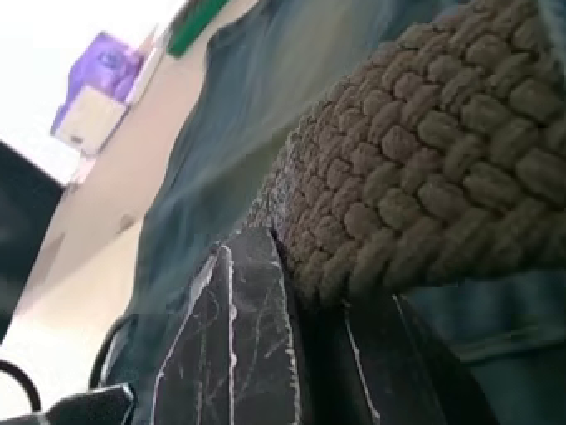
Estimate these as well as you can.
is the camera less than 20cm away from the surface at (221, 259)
Yes
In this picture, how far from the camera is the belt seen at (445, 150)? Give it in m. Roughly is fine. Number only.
0.06
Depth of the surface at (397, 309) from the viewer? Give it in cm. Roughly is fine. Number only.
7
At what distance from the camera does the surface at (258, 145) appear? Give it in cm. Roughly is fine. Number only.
35
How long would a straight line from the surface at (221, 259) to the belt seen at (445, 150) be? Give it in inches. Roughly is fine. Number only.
1
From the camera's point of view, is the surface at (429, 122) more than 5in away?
No
